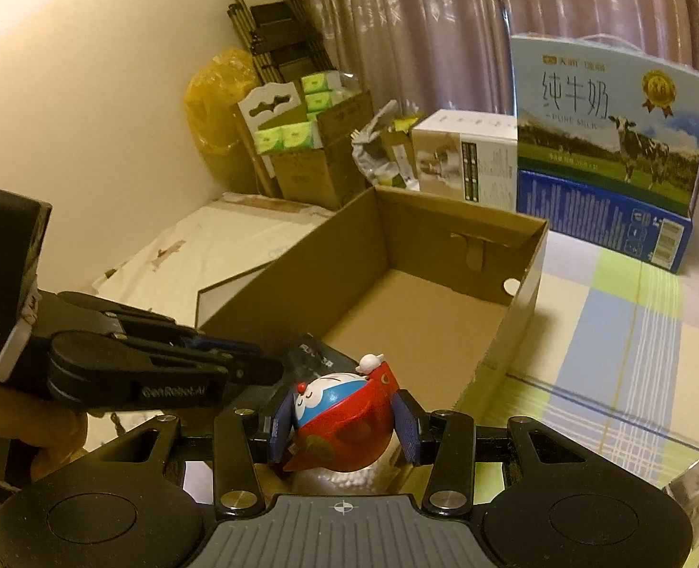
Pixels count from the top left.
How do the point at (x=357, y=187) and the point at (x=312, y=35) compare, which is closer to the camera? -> point at (x=357, y=187)
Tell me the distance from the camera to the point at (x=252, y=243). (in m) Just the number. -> 1.21
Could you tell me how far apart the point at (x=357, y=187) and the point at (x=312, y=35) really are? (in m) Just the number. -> 1.11
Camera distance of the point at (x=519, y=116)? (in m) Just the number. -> 0.41
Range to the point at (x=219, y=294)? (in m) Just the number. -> 0.86
